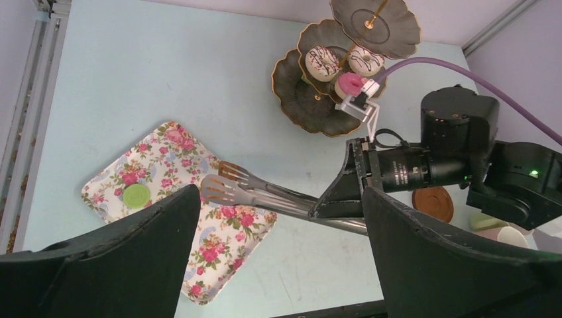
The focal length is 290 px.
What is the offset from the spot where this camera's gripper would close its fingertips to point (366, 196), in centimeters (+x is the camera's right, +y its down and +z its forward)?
(4.4, 0.1, -0.7)

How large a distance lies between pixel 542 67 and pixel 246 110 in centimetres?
79.7

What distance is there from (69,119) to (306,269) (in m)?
0.53

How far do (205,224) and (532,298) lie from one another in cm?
52.1

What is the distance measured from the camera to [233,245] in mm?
528

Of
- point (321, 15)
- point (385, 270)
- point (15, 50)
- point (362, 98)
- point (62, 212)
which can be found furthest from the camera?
point (321, 15)

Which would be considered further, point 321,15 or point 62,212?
point 321,15

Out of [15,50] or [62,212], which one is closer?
[62,212]

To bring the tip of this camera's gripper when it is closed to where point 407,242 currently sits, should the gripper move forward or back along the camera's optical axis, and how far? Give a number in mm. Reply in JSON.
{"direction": "back", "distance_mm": 54}

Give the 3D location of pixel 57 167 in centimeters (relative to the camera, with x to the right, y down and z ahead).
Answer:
(-39.8, 1.4, 49.7)

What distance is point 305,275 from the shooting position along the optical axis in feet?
1.79

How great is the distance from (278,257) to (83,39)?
0.60 metres

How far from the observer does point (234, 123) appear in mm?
618

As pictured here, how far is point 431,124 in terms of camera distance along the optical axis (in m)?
0.30

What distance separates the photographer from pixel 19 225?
0.46 metres

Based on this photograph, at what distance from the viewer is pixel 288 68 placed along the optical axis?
2.156 feet

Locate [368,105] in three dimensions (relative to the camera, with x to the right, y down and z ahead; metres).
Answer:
(0.108, -0.069, 0.359)

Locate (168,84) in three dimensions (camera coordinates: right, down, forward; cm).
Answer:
(-24.5, -16.2, 60.9)

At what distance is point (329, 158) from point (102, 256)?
0.60 meters

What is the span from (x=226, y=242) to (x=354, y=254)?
0.869 ft

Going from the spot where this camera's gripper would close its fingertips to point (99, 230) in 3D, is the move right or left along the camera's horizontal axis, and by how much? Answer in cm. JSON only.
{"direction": "left", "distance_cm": 5.5}

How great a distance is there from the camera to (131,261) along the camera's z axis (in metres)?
0.08

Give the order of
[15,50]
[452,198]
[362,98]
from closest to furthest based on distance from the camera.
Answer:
1. [362,98]
2. [15,50]
3. [452,198]

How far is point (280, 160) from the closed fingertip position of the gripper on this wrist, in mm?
468

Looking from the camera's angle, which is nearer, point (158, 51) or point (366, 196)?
point (366, 196)

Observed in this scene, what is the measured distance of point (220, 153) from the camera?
0.59 metres

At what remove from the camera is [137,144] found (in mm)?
540
